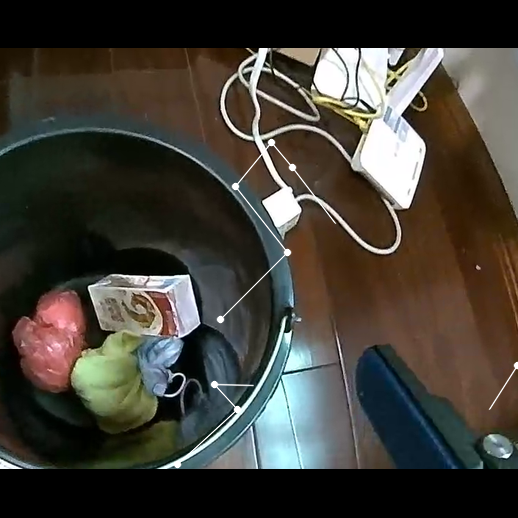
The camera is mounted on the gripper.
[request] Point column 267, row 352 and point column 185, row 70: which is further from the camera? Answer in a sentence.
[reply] Of point column 267, row 352 and point column 185, row 70, the one sitting further away is point column 185, row 70.
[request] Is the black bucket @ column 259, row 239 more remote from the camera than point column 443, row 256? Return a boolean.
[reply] False
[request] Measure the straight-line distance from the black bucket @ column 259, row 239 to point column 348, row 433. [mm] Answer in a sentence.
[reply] In the real scene, the black bucket @ column 259, row 239 and point column 348, row 433 are separated by 340 mm, point to point.
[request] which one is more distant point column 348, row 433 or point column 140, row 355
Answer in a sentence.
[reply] Given point column 348, row 433 and point column 140, row 355, the farther one from the lens is point column 348, row 433.
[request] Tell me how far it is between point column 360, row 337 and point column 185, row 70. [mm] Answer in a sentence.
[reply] The real-world distance between point column 360, row 337 and point column 185, row 70 is approximately 462 mm.
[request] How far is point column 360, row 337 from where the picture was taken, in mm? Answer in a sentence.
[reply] The depth of point column 360, row 337 is 570 mm.
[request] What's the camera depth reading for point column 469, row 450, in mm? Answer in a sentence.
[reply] Seen from the camera, point column 469, row 450 lies at a depth of 75 mm.
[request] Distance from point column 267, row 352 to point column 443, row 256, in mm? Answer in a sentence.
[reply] The 3D distance between point column 443, row 256 and point column 267, row 352 comes to 487 mm.
